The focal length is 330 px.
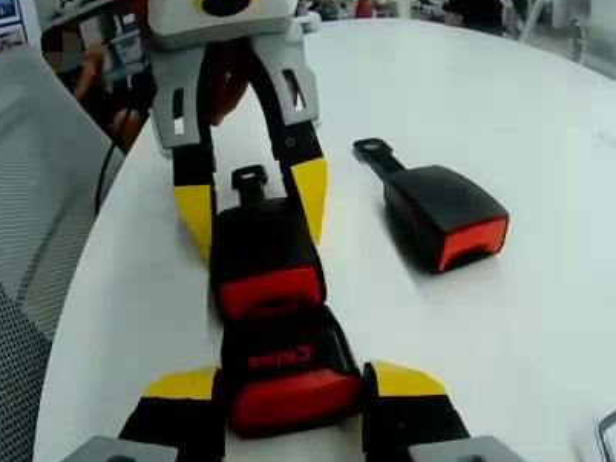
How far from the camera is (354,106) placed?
0.36 metres

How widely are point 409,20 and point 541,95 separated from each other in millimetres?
1107

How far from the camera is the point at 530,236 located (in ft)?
0.59

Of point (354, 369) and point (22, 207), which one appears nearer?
point (354, 369)

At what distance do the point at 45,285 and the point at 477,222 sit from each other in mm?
287

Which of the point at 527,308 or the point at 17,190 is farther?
the point at 17,190

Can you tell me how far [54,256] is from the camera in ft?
0.66

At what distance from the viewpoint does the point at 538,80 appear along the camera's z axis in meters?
0.45

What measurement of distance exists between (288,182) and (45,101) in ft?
0.91

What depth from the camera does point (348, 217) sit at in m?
0.21

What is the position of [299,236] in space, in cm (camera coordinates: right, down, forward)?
(-0.4, 0.2, 15.4)

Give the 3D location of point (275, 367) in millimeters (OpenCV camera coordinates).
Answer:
(-11, 48, 106)

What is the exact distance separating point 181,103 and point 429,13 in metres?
4.71

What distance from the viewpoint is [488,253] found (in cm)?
16.2

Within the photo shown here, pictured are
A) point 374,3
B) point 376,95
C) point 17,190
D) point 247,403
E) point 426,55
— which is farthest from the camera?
point 374,3

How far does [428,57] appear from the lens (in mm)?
552

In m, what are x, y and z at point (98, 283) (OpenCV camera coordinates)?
(-0.137, 0.035, 0.180)

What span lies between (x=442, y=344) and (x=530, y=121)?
12.88 inches

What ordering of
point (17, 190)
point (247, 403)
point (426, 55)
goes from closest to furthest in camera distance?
point (247, 403), point (17, 190), point (426, 55)

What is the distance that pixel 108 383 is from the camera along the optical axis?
12.6 centimetres

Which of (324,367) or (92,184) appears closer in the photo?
(324,367)

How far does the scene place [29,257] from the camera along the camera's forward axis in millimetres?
178

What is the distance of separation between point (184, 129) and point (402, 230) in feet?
0.46
